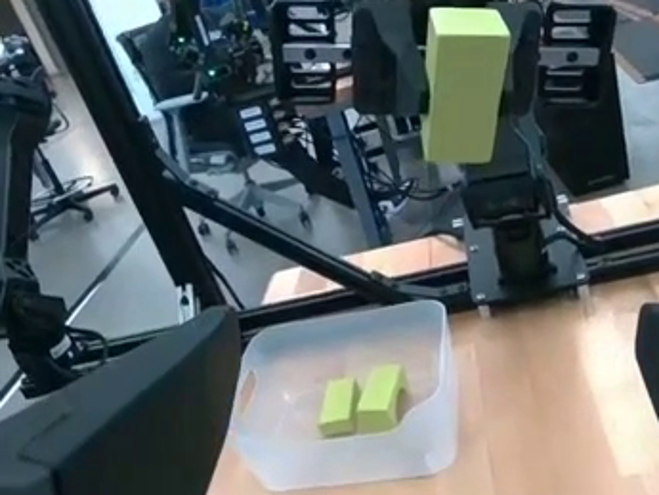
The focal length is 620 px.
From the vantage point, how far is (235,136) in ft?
7.187

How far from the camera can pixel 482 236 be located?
736 mm

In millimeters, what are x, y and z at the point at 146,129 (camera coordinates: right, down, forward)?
(-182, -120, 629)

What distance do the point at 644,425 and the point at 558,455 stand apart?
2.85 inches

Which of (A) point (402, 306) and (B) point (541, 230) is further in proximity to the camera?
(B) point (541, 230)

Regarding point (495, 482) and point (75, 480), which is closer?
point (75, 480)

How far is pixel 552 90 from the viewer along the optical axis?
34.0 centimetres

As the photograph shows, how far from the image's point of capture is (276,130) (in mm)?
2049

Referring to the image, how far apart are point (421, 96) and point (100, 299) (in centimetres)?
300.9

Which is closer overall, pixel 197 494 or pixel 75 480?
pixel 75 480

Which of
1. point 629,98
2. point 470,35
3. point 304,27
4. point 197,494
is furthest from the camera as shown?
point 629,98

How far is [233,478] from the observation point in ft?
1.873

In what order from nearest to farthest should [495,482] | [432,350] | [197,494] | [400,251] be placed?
[197,494] < [495,482] < [432,350] < [400,251]

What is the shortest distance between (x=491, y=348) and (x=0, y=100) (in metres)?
0.633

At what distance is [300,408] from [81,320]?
8.433 ft

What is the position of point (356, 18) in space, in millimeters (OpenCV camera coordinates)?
(15, -122, 320)

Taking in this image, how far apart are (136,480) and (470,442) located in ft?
1.570

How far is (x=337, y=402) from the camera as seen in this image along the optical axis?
0.560 m

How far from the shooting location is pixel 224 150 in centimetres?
233.8

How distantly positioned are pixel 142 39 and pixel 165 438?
8.314ft

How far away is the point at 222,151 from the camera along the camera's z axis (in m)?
2.374

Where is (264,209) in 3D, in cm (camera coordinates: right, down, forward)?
(-31.3, -19.5, 309.3)

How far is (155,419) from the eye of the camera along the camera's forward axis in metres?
0.076
